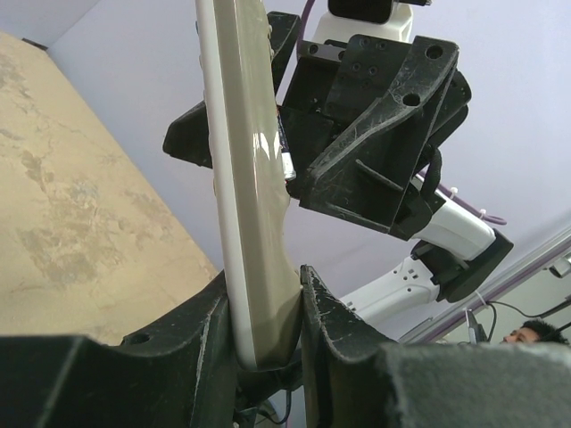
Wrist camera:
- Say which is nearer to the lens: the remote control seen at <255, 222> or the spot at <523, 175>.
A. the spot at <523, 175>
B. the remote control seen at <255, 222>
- B
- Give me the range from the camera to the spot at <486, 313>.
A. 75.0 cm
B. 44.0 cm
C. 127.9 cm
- A
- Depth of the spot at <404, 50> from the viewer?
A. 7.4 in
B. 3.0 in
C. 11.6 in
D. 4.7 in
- A
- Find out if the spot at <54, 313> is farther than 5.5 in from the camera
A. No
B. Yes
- B
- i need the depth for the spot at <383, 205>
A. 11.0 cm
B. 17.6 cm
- B
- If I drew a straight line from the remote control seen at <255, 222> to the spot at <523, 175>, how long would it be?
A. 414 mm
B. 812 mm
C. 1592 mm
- B
